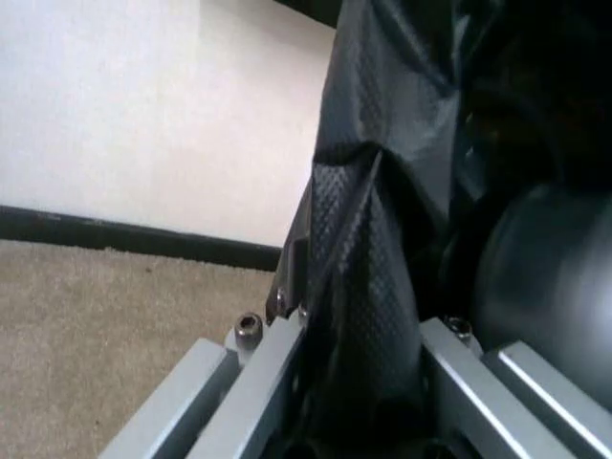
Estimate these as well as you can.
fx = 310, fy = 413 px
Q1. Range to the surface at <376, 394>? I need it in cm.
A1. 7.1 centimeters.

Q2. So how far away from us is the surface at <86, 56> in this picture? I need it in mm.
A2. Its depth is about 409 millimeters.

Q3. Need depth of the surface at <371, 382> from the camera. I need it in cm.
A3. Depth: 7.1 centimeters.

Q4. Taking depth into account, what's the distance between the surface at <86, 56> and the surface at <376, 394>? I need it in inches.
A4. Approximately 19.6 inches.

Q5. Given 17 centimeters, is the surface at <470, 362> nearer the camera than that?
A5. yep

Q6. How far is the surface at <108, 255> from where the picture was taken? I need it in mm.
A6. About 565 millimeters.

